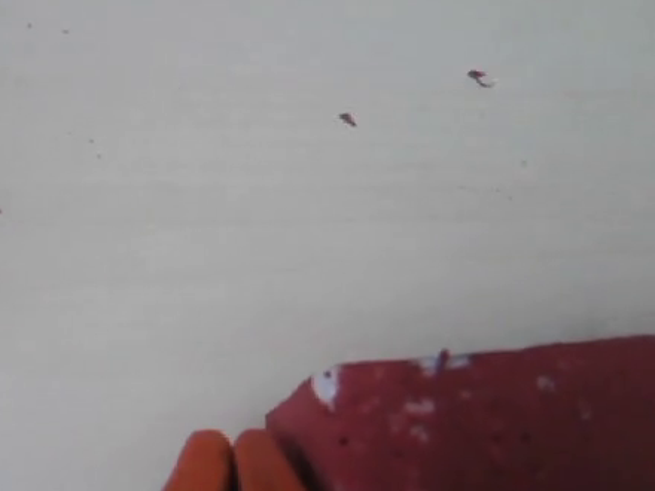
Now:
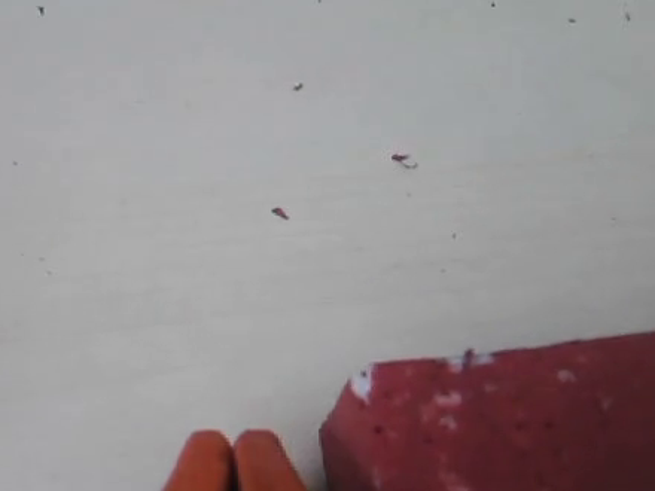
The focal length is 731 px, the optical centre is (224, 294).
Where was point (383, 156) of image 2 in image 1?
[460, 71]
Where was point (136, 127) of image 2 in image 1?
[199, 8]
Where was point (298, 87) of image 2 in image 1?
out of view
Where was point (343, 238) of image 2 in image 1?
[411, 154]
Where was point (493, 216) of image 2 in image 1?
[566, 147]
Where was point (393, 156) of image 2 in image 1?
[471, 72]
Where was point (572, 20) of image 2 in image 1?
out of view
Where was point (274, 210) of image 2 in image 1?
[342, 115]
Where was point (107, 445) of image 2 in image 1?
[156, 344]
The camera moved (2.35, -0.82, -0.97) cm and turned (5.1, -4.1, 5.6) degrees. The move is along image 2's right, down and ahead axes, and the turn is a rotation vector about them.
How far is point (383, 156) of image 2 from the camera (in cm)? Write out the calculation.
In image 1: (460, 71)
Lens distortion: small
With the camera's turn undone = (460, 71) rotated by (-5.1, 4.1, -5.6) degrees = (493, 111)
Parallax in x = 493 - 383 = 110 px
Pixels from centre = 493 - 224 = 269 px
Depth = (focal length × move right - pixels from centre × move ahead) / parallax = (731 × 2.35 - 269 × (-0.97)) / 110 = (1717.85 - (-260.93)) / 110 = 1978.78 / 110 = 18.0 cm
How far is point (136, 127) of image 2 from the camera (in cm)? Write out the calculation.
In image 1: (199, 8)
Lens distortion: small
With the camera's turn undone = (199, 8) rotated by (-5.1, 4.1, -5.6) degrees = (227, 82)
Parallax in x = 227 - 136 = 91 px
Pixels from centre = 227 - 224 = 3 px
Depth = (focal length × move right - pixels from centre × move ahead) / parallax = (731 × 2.35 - 3 × (-0.97)) / 91 = (1717.85 - (-2.91)) / 91 = 1720.76 / 91 = 18.9 cm
